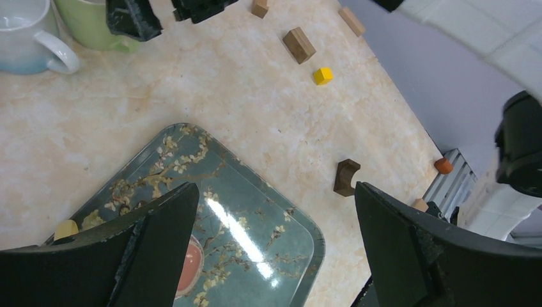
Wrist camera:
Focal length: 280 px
pixel (140, 197) depth (from camera) ... 34.7 cm
distance camera to pixel (337, 110) ... 56.6 cm
dist pixel (107, 249) to pixel (337, 110) ... 53.6 cm
pixel (62, 16) distance to camera ... 32.7 cm
pixel (107, 249) depth ... 6.9 cm
range to pixel (147, 38) ... 24.0 cm
